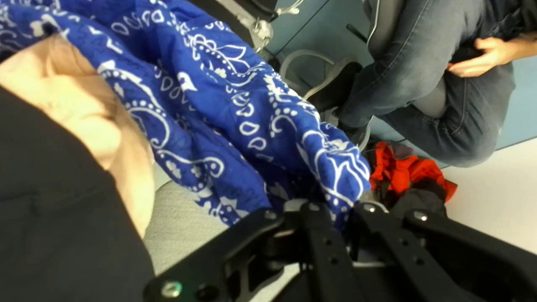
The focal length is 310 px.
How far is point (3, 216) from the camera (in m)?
0.117
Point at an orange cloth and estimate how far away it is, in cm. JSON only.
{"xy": [405, 171], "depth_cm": 157.7}
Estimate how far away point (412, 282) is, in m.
0.079
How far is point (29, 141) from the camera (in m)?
0.126
